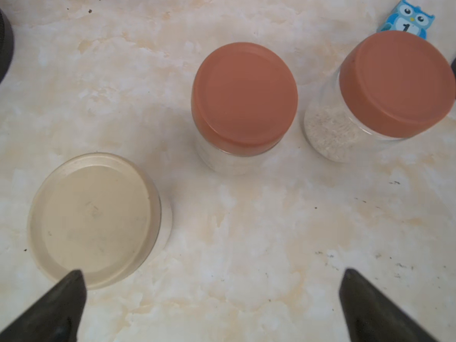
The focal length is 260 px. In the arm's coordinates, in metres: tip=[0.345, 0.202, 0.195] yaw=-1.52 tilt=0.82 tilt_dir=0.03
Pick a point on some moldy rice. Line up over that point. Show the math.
Moldy rice: at (331, 132)
Spot straight below the gripper: (208, 261)
Error right in the picture: about 0.117 m
Error up in the picture: about 0.113 m
Picture right, in the arm's axes = (cos(yaw), sin(yaw)) = (cos(-1.52), sin(-1.52)) = (0.051, -0.999)
Picture up, in the arm's axes = (-sin(yaw), cos(yaw)) = (0.999, 0.051)
Move = error right * picture right + error up * picture up = 0.117 * (0.051, -0.999) + 0.113 * (0.999, 0.051) = (0.119, -0.111) m
Target = tip + move = (0.345, 0.202) + (0.119, -0.111) = (0.464, 0.091) m
Length of the move = sqrt(0.119^2 + (-0.111)^2) = 0.163 m
Lined up to begin with (within 0.02 m)? 0.163 >= 0.02, so no
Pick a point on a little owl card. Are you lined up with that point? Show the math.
Little owl card: at (409, 17)
Spot straight below the gripper: (208, 261)
Error right in the picture: about 0.267 m
Error up in the picture: about 0.288 m
Picture right, in the arm's axes = (cos(yaw), sin(yaw)) = (cos(-1.52), sin(-1.52)) = (0.051, -0.999)
Picture up, in the arm's axes = (-sin(yaw), cos(yaw)) = (0.999, 0.051)
Move = error right * picture right + error up * picture up = 0.267 * (0.051, -0.999) + 0.288 * (0.999, 0.051) = (0.301, -0.252) m
Target = tip + move = (0.345, 0.202) + (0.301, -0.252) = (0.646, -0.050) m
Length of the move = sqrt(0.301^2 + (-0.252)^2) = 0.393 m
Lined up (within 0.02 m)? 0.393 >= 0.02, so no
